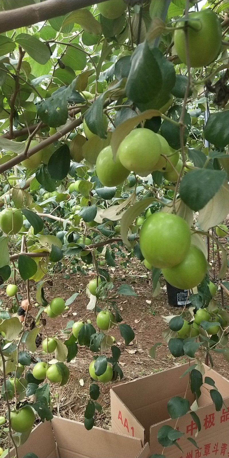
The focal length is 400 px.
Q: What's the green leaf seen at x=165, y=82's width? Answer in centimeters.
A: From the image, the width of the green leaf seen at x=165, y=82 is estimated at 4.6 centimeters.
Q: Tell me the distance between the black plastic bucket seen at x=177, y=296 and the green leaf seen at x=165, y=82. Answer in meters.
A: The Euclidean distance from the black plastic bucket seen at x=177, y=296 to the green leaf seen at x=165, y=82 measures 2.937 meters.
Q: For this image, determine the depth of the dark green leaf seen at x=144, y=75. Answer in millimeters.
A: The dark green leaf seen at x=144, y=75 lies at roughly 511 millimeters from the camera.
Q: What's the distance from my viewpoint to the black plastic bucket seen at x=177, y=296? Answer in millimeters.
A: Relative to the camera, the black plastic bucket seen at x=177, y=296 sits at a depth of 3395 millimeters.
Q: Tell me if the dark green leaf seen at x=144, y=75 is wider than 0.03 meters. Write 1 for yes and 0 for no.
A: 1
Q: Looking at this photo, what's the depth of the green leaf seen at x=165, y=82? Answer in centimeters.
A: From where the picture was taken, the green leaf seen at x=165, y=82 is about 60.1 centimeters away.
